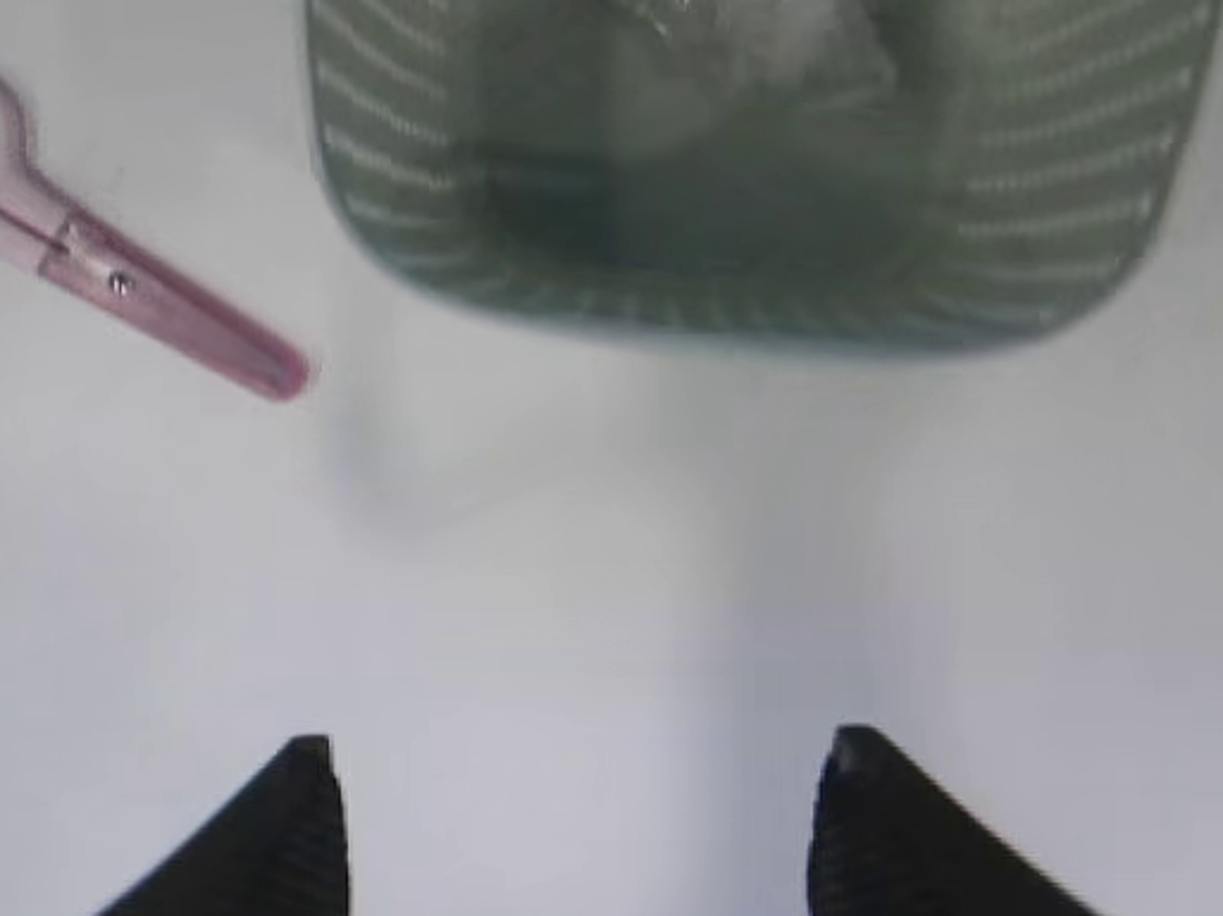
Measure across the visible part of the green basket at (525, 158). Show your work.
Physical size ≈ 14.8 cm
Edges: (325, 169), (1176, 169)
Apparent size = 1176 − 325 = 851 px
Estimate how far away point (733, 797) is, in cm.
30.6
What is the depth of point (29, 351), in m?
0.298
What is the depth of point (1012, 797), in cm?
30.4
